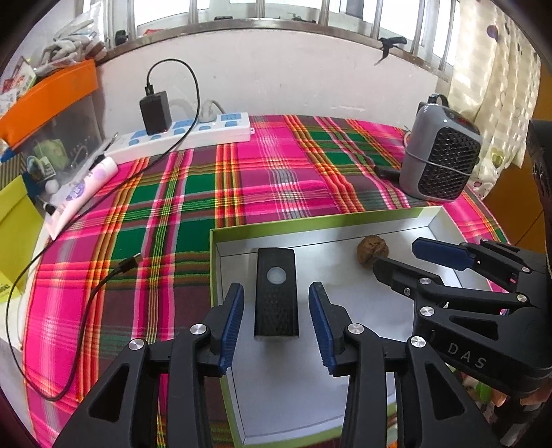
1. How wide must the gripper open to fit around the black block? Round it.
3 centimetres.
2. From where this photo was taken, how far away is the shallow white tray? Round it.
20 centimetres.
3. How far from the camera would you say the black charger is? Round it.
25 centimetres.
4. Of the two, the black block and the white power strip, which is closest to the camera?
The black block.
